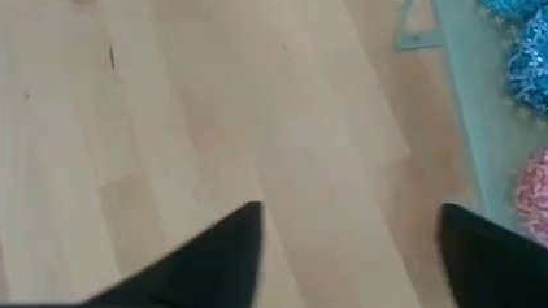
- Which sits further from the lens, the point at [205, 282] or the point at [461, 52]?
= point at [461, 52]
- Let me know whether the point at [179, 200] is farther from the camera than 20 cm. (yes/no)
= yes
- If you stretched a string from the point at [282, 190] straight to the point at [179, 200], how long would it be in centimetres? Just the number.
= 9.3
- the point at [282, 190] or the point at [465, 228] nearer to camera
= point at [465, 228]
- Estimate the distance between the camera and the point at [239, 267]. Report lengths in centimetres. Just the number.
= 8.4
